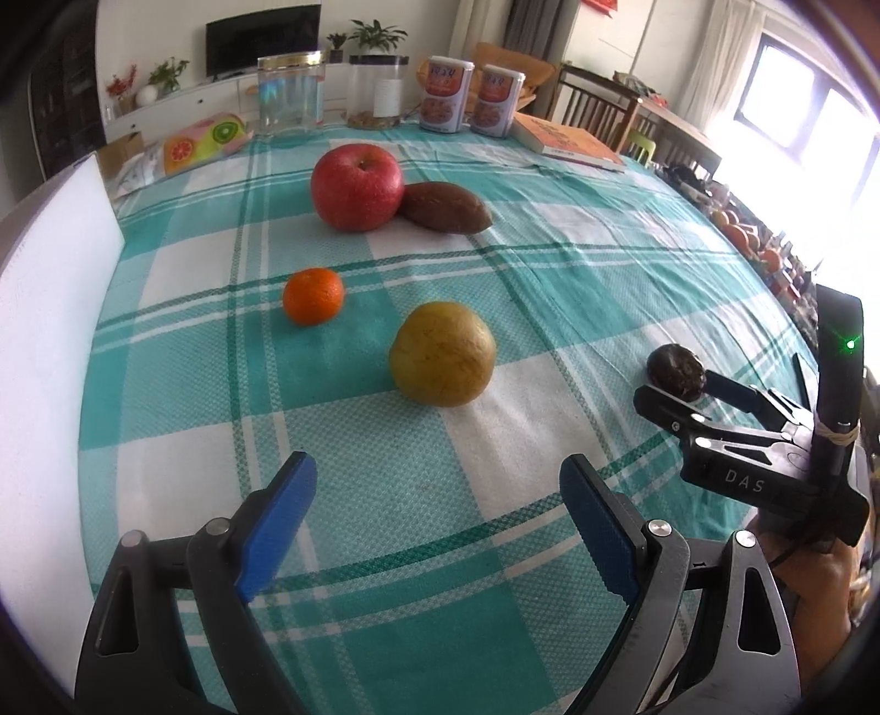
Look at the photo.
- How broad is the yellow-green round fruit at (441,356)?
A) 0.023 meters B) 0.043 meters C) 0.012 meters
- B)
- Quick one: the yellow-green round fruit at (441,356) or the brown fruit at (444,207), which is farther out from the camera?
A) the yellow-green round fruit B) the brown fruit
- B)
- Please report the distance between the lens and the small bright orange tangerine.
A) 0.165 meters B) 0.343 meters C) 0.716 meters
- A)
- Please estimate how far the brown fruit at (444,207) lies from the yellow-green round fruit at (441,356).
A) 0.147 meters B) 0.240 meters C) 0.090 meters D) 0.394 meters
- A)
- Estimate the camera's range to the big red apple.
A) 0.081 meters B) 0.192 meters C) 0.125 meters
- B)
